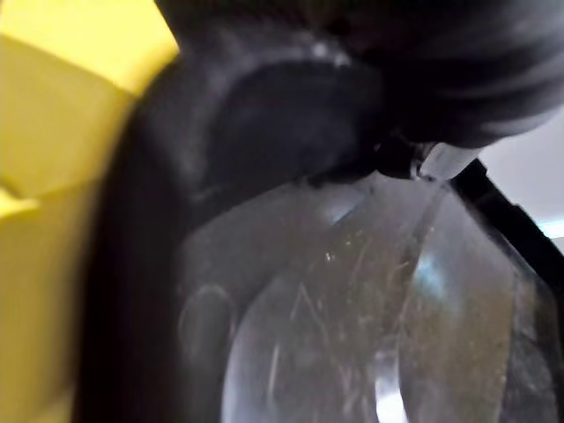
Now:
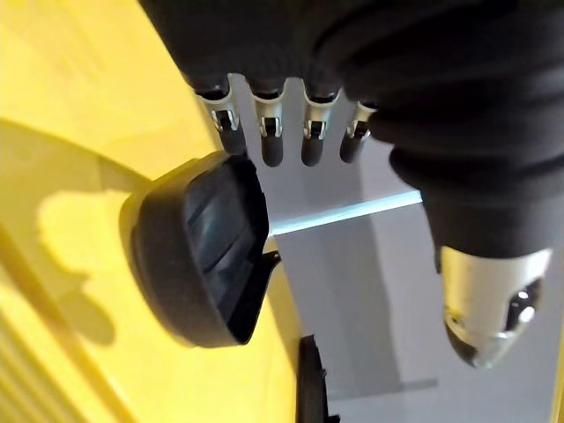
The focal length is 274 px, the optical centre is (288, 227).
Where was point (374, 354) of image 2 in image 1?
out of view
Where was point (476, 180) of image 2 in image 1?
on the gripper
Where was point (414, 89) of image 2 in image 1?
on the gripper
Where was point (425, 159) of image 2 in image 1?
on the gripper
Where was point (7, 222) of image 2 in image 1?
out of view
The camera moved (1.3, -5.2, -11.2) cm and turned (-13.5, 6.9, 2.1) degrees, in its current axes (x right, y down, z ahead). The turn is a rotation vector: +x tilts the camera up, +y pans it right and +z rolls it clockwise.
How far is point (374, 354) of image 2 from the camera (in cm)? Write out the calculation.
Same point in image 1: out of view, so can't triangulate
Estimated depth ≈ 100.5 cm
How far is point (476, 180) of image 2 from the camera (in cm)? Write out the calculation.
Same point in image 1: it moves with the camera, so can't triangulate
Estimated depth ≈ 6.5 cm
